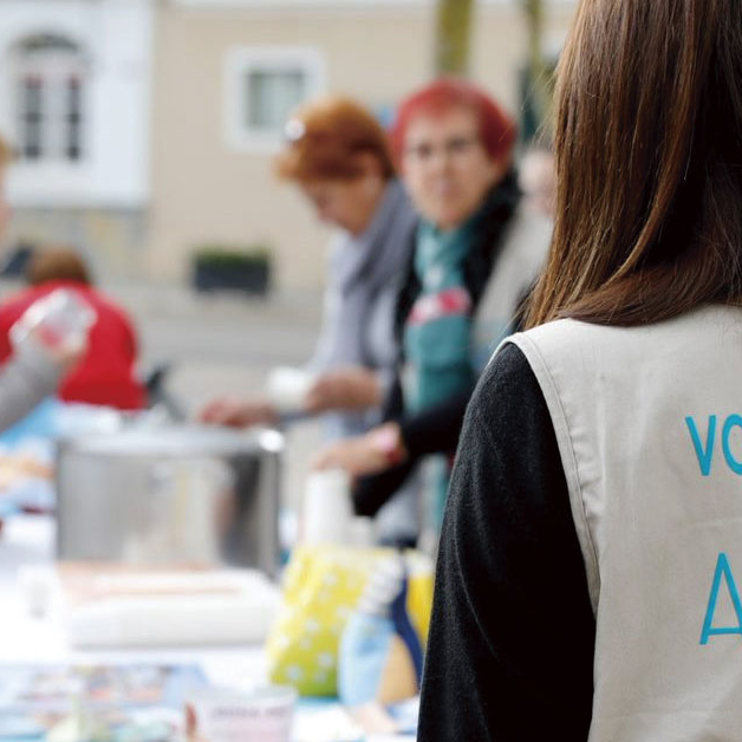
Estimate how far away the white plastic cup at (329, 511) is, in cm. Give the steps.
Edges: (326, 469), (326, 544)
Actual span ≈ 12.8 cm
Apparent span = 544 - 469 = 75 px
Focal length ≈ 1600 px
Depth = focal length * actual span / apparent span = 1600 * 12.8 / 75 = 273.1 cm
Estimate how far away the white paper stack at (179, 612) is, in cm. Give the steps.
Edges: (53, 607), (278, 611)
Actual span ≈ 35.8 cm
Apparent span = sqrt((278 - 53)^2 + (611 - 607)^2) = 225 px
Depth = focal length * actual span / apparent span = 1600 * 35.8 / 225 = 254.6 cm
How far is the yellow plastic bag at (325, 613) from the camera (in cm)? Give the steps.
Edges: (272, 625), (428, 624)
Actual span ≈ 21.7 cm
Apparent span = sqrt((428 - 272)^2 + (625 - 624)^2) = 156 px
Depth = focal length * actual span / apparent span = 1600 * 21.7 / 156 = 222.6 cm
